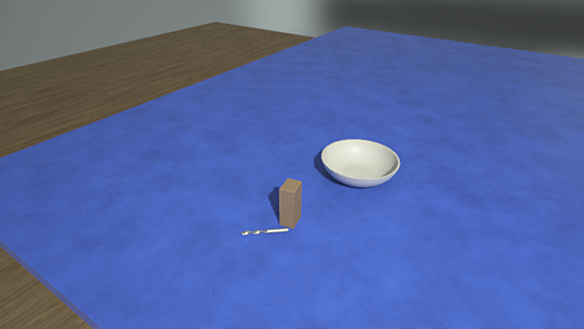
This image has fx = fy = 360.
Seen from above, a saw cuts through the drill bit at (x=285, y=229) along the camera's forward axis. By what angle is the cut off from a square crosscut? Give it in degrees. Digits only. 7
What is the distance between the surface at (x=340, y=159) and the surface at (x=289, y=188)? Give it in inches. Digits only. 8.1
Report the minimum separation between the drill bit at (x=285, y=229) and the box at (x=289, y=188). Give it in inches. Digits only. 0.2
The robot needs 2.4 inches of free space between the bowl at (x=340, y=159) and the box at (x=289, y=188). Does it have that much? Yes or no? yes
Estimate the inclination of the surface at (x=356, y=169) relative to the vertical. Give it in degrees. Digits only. 90
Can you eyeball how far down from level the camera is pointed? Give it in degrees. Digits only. 32
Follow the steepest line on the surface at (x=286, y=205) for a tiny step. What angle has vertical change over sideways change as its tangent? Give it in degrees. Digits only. 90
